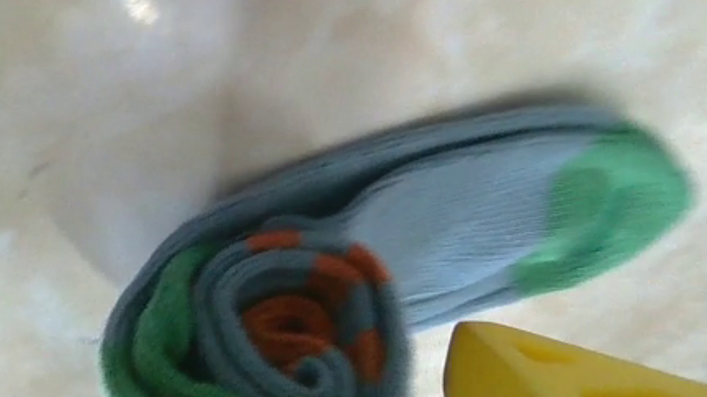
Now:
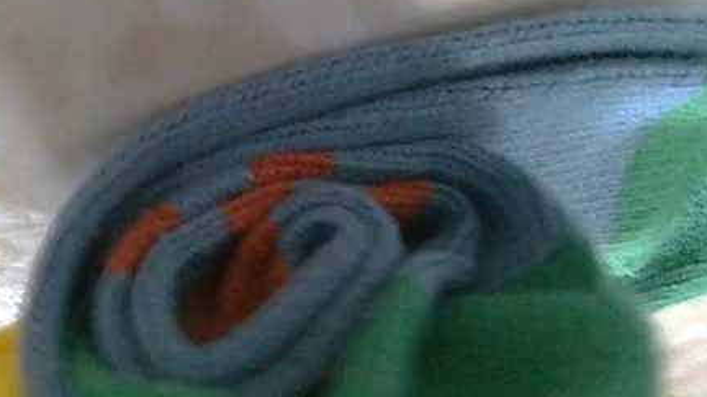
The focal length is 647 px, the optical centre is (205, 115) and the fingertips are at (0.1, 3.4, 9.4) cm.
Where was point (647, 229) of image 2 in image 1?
[564, 228]
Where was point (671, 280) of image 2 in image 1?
[580, 263]
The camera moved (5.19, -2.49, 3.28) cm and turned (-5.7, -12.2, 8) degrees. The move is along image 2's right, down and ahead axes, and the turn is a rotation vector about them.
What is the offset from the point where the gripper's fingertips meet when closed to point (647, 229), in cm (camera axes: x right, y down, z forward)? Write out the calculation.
Match in image 1: (564, 228)
Lens distortion: small
With the camera's turn undone = (564, 228) rotated by (5.7, 12.2, -8) degrees = (777, 106)
Parallax in x = 777 - 647 = 130 px
Pixels from centre = 777 - 205 = 572 px
Depth = (focal length · move right - pixels from centre · move ahead) / parallax = (647 · 5.19 - 572 · 3.28) / 130 = (3357.93 - 1876.16) / 130 = 1481.77 / 130 = 11.4 cm
Right of the camera = (x - centre x) · depth / focal length = (647 - 205) · 11.4 / 647 = 7.8 cm
Down from the camera = (y - centre y) · depth / focal length = (229 - 115) · 11.4 / 647 = 2.0 cm
Offset = (right, down, depth) - fingertips = (7.8, 2.0, 11.4) - (0.1, 3.4, 9.4) = (7.7, -1.4, 2.0) cm
Would the fingertips close on that exact spot? no
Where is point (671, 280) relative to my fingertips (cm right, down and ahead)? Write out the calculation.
Match in image 1: (580, 263)
Lens distortion: small
With the camera's turn undone = (580, 263) rotated by (5.7, 12.2, -8) degrees = (802, 144)
Parallax in y = 144 - 280 = -136 px
Pixels from centre = 144 - 115 = 29 px
Depth = (focal length · move down - pixels from centre · move ahead) / parallax = (647 · (-2.49) - 29 · 3.28) / (-136) = (-1611.03 - 95.12) / (-136) = -1706.15 / (-136) = 12.5 cm
Right of the camera ≈ 9.1 cm
Down from the camera ≈ 3.3 cm
Offset = (right, down, depth) - fingertips = (9.1, 3.3, 12.5) - (0.1, 3.4, 9.4) = (9.0, -0.1, 3.1) cm
Would the fingertips close on that exact spot? no
